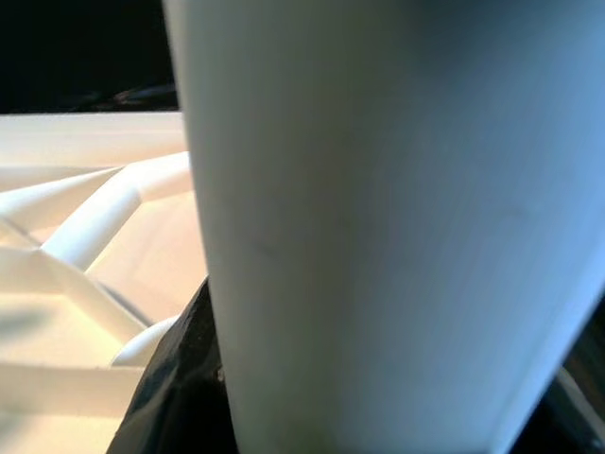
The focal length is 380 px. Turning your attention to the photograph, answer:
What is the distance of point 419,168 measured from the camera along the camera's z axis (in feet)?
0.145

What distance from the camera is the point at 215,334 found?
65mm

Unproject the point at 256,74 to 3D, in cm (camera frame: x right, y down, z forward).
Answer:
(-0.5, -1.8, 4.5)

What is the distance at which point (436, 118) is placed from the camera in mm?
42

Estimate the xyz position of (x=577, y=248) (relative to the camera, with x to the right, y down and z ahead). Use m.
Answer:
(0.039, 0.003, 0.053)

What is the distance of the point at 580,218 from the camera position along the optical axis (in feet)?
0.164

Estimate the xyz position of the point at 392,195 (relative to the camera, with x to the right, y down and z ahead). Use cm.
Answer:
(1.1, -0.3, 4.5)

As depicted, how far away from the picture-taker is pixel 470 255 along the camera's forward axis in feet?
0.158

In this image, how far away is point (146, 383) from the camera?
0.061 metres

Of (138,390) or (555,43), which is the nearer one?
(555,43)

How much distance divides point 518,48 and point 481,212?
0.018m

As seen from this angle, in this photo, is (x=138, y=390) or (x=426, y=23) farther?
(x=138, y=390)

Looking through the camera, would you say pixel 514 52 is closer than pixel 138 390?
Yes

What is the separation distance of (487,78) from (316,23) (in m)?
0.019

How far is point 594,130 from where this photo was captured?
1.72 inches

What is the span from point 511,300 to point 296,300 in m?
0.030

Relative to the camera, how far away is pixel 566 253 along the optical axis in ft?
0.173

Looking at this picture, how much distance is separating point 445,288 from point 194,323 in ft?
0.136

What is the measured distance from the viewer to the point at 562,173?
0.149 ft

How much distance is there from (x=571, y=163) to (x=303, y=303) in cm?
3.7

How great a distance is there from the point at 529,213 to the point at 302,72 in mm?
33
